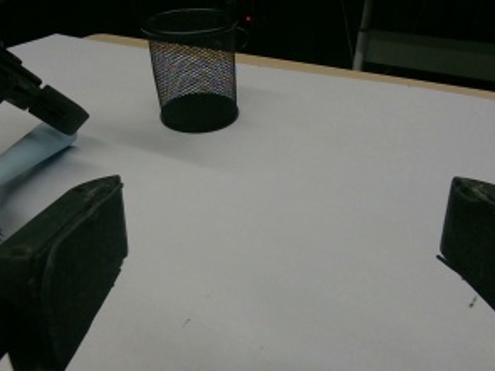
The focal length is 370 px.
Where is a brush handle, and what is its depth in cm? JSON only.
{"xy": [51, 140], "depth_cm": 30.8}
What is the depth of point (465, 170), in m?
0.308
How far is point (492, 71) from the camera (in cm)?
151.4
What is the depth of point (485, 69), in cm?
152.1
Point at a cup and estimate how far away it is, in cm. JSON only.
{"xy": [193, 69], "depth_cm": 32.3}
